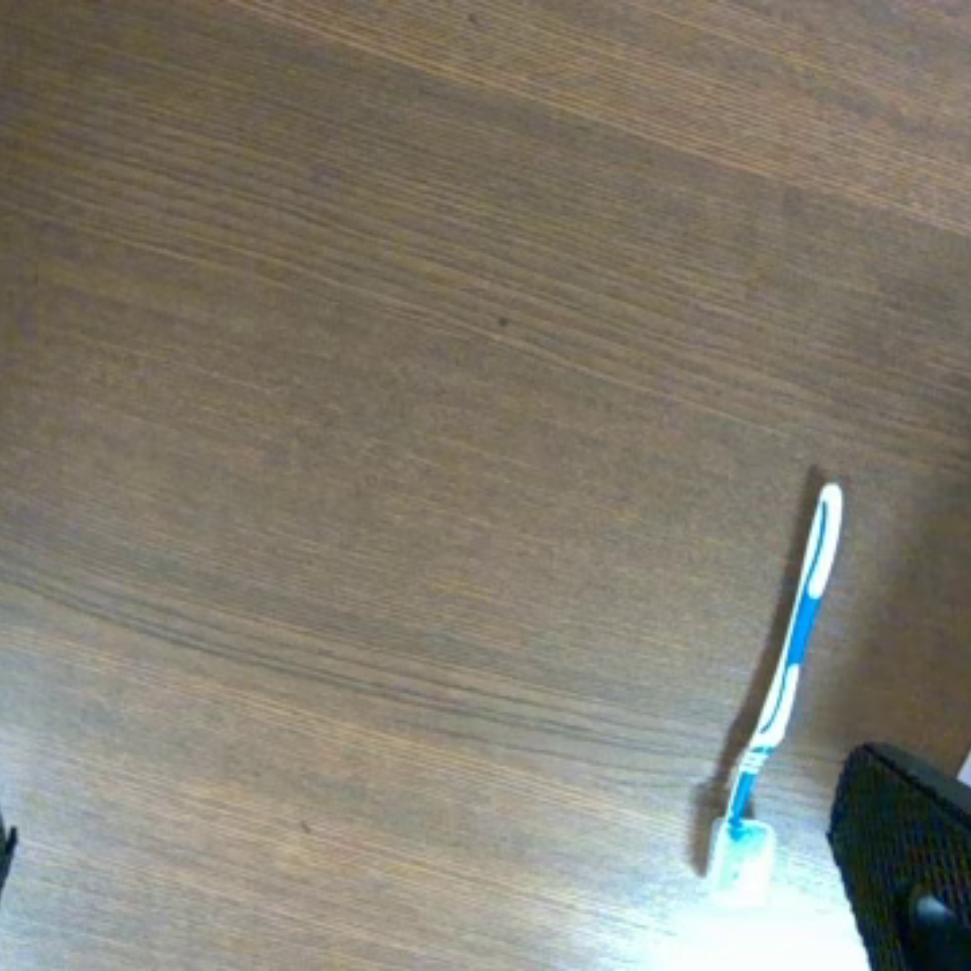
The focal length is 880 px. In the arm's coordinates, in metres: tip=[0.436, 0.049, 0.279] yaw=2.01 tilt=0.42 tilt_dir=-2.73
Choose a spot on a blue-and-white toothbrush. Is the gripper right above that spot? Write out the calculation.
Blue-and-white toothbrush: pixel (740, 867)
Where the gripper would land: (417, 539)
Error right in the picture: about 0.145 m
Error up in the picture: about -0.145 m
Picture right, in the arm's axes = (cos(yaw), sin(yaw)) = (cos(2.01), sin(2.01)) = (-0.425, 0.905)
Picture up, in the arm's axes = (-sin(yaw), cos(yaw)) = (-0.905, -0.425)
Move = error right * picture right + error up * picture up = 0.145 * (-0.425, 0.905) + (-0.145) * (-0.905, -0.425) = (0.070, 0.193) m
Goal = tip + move = (0.436, 0.049) + (0.070, 0.193) = (0.506, 0.242) m
Distance to move = sqrt(0.070^2 + 0.193^2) = 0.205 m
Lined up (within 0.02 m)? 0.205 >= 0.02, so no
